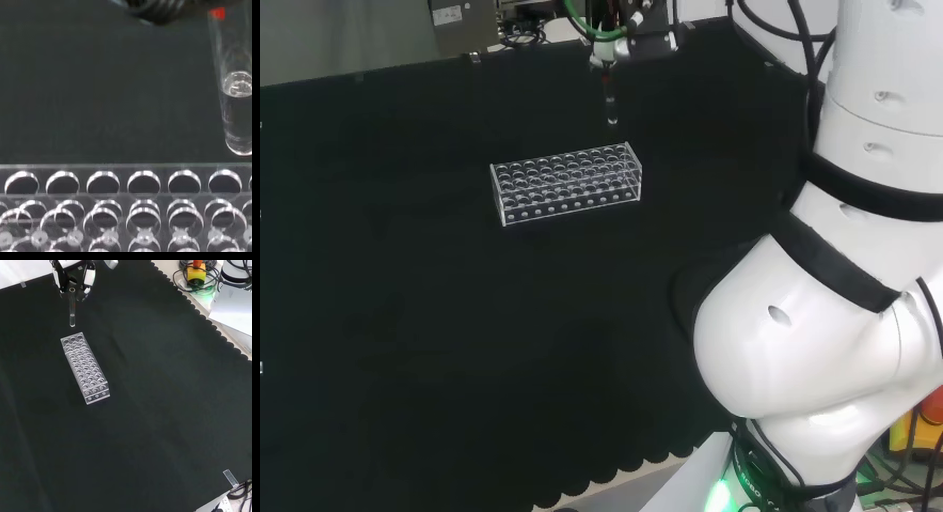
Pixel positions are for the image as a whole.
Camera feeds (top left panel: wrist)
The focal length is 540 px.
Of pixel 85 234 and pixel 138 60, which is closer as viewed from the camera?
pixel 85 234

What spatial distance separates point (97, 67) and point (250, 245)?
0.20 meters

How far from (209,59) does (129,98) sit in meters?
0.08

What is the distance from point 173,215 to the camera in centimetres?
37.9

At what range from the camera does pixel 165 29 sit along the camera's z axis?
0.51 metres

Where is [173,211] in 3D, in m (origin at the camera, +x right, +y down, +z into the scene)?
(0.033, 0.060, 0.383)

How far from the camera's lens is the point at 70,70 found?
47.8cm

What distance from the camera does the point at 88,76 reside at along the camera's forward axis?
473 millimetres

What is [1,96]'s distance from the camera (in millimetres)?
461

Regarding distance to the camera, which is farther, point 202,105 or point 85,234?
point 202,105

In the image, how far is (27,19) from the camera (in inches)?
20.50

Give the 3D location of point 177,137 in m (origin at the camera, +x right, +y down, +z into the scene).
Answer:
(0.040, 0.010, 0.428)

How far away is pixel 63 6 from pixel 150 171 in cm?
22.3

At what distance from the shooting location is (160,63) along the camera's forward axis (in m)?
0.48

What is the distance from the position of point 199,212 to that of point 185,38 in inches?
7.18

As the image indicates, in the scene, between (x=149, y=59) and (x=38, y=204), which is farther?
(x=149, y=59)

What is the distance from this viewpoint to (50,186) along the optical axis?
403 mm
